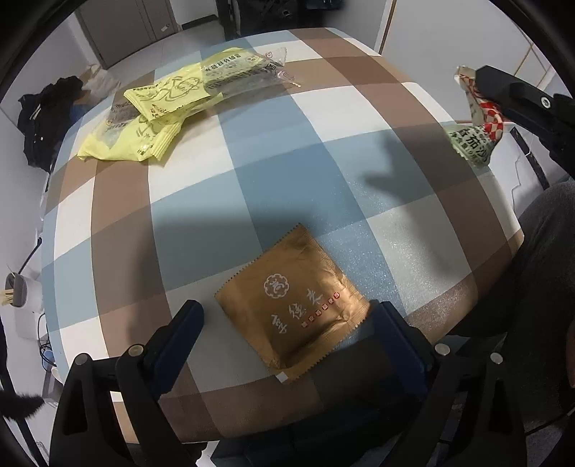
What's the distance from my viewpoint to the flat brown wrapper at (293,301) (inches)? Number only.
4.0

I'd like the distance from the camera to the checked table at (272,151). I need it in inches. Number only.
5.3

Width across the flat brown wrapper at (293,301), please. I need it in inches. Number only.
2.3

